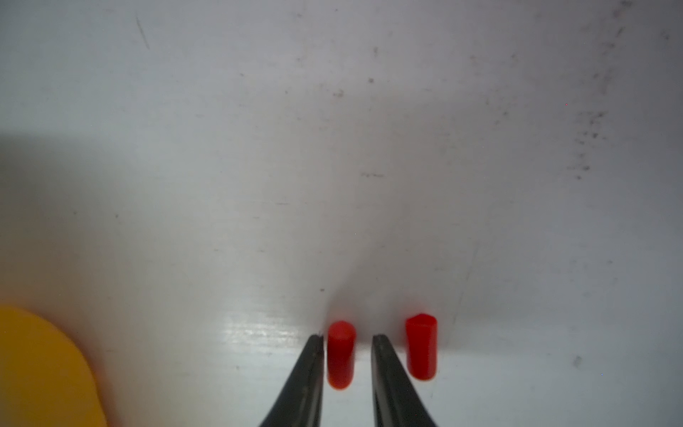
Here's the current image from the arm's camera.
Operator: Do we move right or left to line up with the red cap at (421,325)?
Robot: right
